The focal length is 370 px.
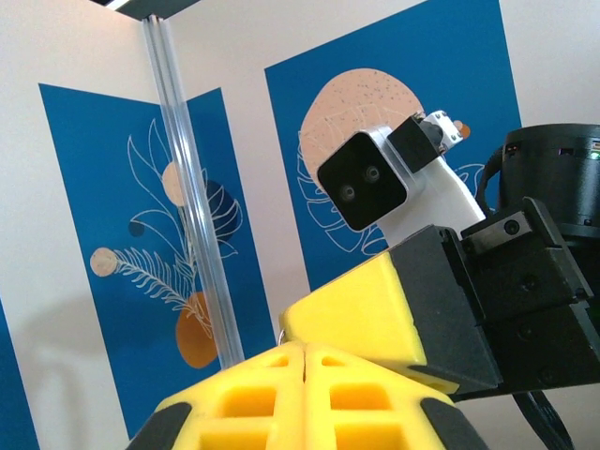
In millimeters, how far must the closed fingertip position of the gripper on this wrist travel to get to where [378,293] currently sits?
31

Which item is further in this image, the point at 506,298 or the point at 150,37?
the point at 150,37

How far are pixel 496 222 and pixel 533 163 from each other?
7.0 cm

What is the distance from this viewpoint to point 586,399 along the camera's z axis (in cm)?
56.8

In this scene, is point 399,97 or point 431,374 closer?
point 431,374

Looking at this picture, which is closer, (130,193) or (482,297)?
(482,297)

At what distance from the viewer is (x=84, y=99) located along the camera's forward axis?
659mm

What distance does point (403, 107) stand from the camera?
634 millimetres

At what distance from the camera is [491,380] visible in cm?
11.8

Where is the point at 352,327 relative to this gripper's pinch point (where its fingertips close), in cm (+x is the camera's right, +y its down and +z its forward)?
(1.4, -0.4, 1.5)

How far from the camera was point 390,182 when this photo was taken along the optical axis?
0.175 meters

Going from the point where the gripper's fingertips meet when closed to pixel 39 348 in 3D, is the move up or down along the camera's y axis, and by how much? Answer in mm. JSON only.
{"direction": "down", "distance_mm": 145}

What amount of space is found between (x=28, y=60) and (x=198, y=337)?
59.5cm

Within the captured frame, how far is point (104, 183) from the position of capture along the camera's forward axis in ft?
2.188

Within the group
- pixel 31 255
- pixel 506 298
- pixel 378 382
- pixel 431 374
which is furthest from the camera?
pixel 31 255

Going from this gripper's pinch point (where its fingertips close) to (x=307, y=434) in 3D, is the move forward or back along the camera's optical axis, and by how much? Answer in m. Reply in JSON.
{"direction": "back", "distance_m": 0.038}

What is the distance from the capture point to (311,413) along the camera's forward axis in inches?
2.37

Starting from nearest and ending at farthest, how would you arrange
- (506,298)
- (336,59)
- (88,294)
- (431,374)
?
(431,374)
(506,298)
(88,294)
(336,59)

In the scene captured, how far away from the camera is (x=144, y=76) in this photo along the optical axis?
0.794m

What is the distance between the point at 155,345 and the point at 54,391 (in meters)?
0.186

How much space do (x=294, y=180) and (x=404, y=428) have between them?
27.52 inches

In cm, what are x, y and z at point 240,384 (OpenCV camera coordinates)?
(-1.2, 3.1, 7.1)

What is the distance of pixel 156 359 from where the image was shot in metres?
0.699

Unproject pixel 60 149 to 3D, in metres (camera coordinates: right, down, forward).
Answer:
(-0.399, -0.124, 0.607)

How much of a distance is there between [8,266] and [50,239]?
0.069 meters

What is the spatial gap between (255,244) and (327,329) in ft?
2.316

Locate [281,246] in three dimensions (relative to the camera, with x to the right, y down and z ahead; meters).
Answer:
(-0.040, 0.046, 0.779)
